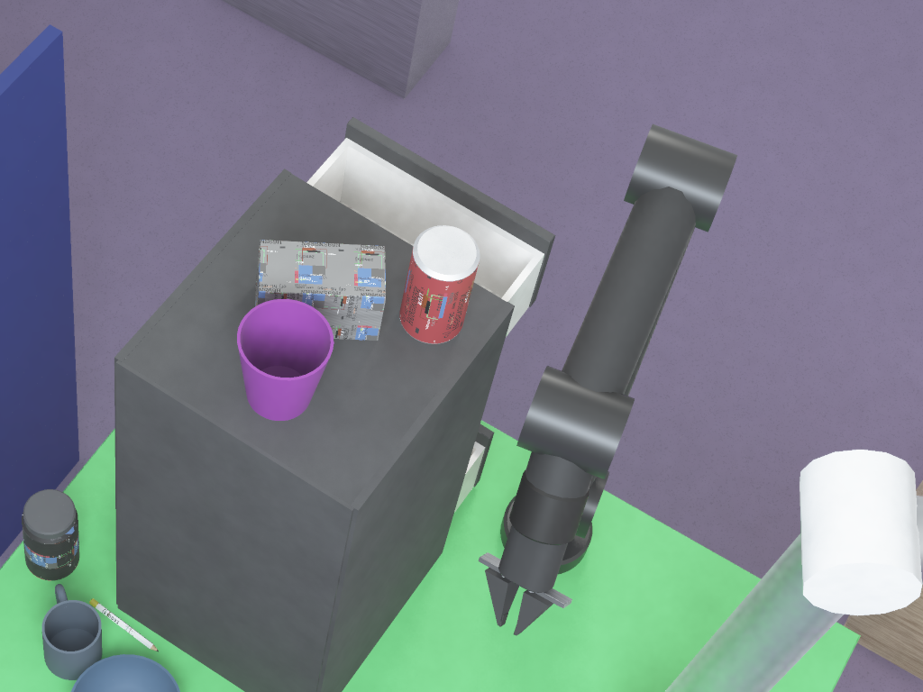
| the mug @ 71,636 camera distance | 2.4 metres |
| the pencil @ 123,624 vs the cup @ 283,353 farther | the pencil |
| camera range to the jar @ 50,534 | 2.4 metres |
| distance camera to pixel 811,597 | 1.8 metres |
